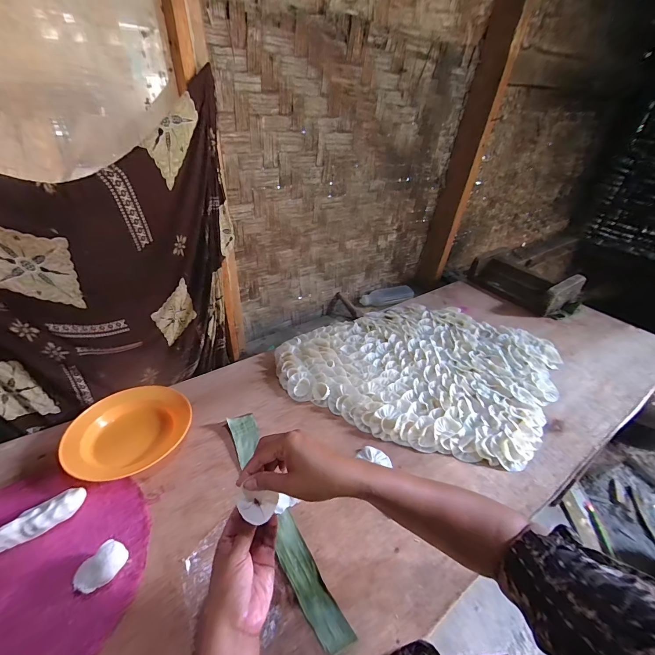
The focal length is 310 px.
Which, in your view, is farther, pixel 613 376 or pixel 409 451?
pixel 613 376

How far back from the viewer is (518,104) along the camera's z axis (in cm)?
105.6

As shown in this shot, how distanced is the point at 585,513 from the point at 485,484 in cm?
135.2

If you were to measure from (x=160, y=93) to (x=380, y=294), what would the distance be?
0.910m

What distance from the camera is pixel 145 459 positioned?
23.45 inches

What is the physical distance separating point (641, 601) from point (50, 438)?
34.16 inches

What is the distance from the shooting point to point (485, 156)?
3.809ft

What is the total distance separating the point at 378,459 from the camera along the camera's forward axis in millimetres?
633

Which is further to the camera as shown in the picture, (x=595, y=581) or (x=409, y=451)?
(x=409, y=451)

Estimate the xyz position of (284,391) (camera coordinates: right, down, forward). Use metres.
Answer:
(-0.104, 0.155, 0.756)

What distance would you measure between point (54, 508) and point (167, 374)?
0.327 meters

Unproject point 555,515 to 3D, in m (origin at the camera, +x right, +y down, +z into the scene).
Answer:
(1.050, 0.866, 1.443)

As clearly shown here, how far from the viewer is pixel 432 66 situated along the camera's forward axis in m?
0.844

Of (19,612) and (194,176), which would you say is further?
(194,176)

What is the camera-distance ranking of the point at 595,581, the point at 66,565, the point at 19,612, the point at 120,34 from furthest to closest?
the point at 120,34 > the point at 66,565 > the point at 19,612 > the point at 595,581

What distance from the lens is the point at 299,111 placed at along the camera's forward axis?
74.2 cm

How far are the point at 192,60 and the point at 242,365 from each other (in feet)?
2.043

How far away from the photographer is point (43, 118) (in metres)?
0.514

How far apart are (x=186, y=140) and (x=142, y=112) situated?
10.5cm

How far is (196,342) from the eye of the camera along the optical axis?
760 millimetres

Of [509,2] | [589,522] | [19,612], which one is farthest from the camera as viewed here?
[589,522]

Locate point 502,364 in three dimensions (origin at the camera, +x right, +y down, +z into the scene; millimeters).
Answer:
(473, 100, 844)

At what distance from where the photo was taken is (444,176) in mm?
1084
